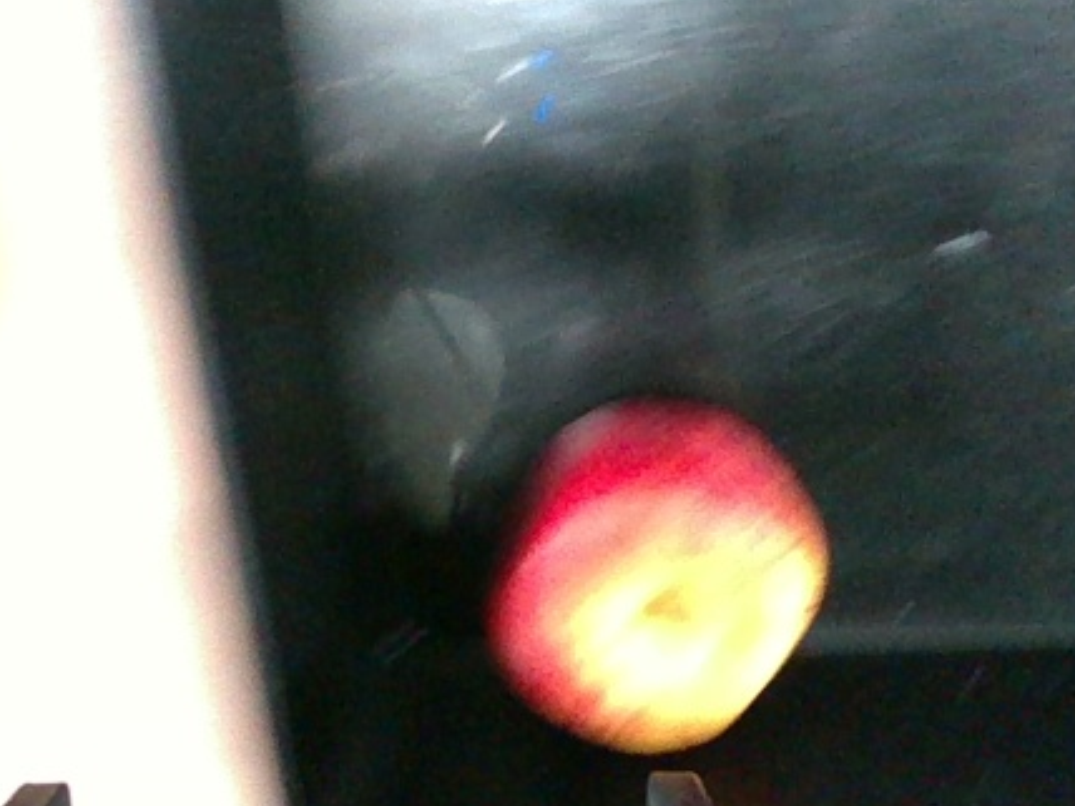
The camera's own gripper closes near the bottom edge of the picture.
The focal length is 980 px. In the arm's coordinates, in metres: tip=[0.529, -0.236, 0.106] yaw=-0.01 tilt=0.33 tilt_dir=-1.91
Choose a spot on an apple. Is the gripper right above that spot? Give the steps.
Apple: at (661, 578)
Where the gripper would land: (434, 497)
Error right in the image ≈ 0.054 m
Error up in the image ≈ 0.014 m (measured parallel to the ground, though from here the point appears below the landing spot)
Image right, in the arm's axes = (cos(yaw), sin(yaw)) = (cos(-0.01), sin(-0.01)) = (1.000, -0.010)
Image up, in the arm's axes = (-sin(yaw), cos(yaw)) = (0.010, 1.000)
Move = error right * image right + error up * image up = 0.054 * (1.000, -0.010) + 0.014 * (0.010, 1.000) = (0.054, 0.013) m
Target = tip + move = (0.529, -0.236) + (0.054, 0.013) = (0.583, -0.223) m
Distance to move = sqrt(0.054^2 + 0.013^2) = 0.056 m
Lined up (within 0.02 m)? 0.056 >= 0.02, so no
